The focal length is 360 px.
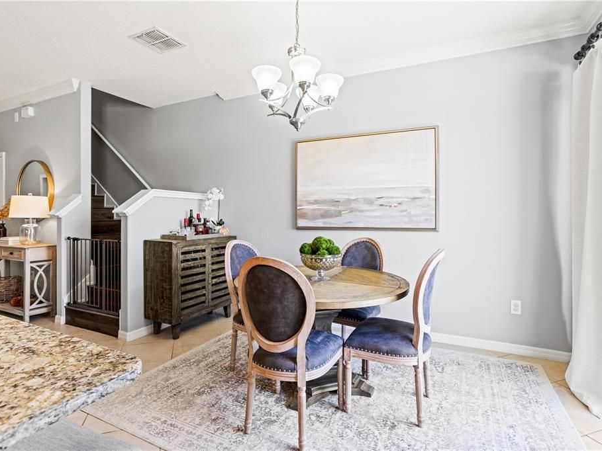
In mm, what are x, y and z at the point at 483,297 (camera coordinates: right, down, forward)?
(1558, 615, 3022)

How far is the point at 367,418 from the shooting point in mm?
2021

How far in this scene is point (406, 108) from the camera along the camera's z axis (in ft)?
10.7

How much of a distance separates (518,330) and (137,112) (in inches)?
205

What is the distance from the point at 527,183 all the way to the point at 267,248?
2.56 metres

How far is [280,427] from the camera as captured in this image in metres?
1.95

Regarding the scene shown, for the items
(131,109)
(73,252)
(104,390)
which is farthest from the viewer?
(131,109)

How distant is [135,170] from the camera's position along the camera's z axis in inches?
199

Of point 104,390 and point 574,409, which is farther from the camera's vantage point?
point 574,409

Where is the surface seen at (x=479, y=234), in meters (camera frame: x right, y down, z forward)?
(1.52, 0.08, 3.02)

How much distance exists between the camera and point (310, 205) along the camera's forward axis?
3.70m

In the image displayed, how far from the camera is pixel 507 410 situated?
82.0 inches

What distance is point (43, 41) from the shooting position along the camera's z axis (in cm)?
309

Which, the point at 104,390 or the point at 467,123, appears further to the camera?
the point at 467,123

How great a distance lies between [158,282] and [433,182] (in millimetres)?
2716

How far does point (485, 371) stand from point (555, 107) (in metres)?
2.10

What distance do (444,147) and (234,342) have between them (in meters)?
2.39

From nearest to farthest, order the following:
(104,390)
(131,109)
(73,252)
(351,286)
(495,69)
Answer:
(104,390) → (351,286) → (495,69) → (73,252) → (131,109)

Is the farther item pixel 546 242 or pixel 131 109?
pixel 131 109

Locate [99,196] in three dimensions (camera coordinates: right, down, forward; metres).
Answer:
(-2.87, -0.42, 5.09)

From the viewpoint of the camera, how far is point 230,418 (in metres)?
2.04

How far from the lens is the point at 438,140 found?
10.3ft

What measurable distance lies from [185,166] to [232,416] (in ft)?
10.9
